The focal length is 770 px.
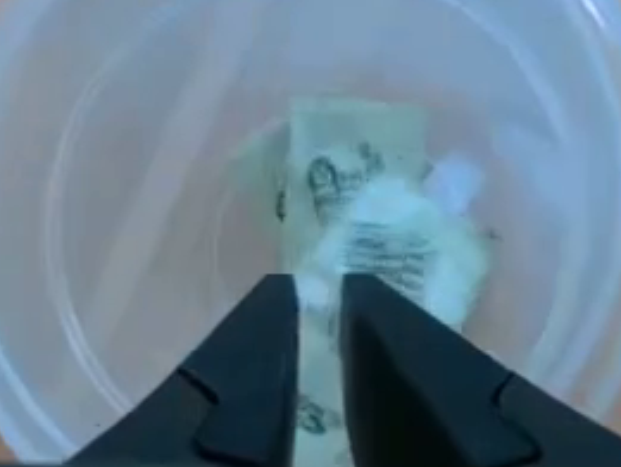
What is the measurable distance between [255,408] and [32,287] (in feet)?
0.24

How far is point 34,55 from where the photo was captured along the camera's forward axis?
0.12 metres

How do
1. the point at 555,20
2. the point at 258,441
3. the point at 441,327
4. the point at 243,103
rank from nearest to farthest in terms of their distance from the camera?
the point at 258,441, the point at 441,327, the point at 555,20, the point at 243,103

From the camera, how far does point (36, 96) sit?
124mm

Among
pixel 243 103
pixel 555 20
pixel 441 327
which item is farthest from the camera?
pixel 243 103

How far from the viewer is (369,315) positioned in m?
0.09

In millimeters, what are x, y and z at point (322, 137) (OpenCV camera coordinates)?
(2, -20, 162)

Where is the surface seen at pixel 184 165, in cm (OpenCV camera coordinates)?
(-2.9, -1.5, 17.2)

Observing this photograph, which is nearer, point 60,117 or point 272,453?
point 272,453

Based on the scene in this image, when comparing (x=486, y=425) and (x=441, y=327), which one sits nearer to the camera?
(x=486, y=425)

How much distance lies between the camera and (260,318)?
0.292ft

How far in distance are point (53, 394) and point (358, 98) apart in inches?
3.34

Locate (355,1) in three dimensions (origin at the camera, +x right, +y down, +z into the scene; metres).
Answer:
(0.008, -0.043, 0.140)

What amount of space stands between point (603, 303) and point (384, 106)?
6.8cm

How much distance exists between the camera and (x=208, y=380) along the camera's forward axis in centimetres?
7.3

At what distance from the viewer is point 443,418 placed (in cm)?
6.7

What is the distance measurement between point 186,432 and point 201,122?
112mm

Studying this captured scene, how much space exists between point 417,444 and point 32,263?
8.1cm

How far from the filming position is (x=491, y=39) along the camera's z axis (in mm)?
133

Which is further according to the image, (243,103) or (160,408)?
(243,103)

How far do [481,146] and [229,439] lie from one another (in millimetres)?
113

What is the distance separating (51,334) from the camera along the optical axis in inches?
4.98

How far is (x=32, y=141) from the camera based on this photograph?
0.13 meters
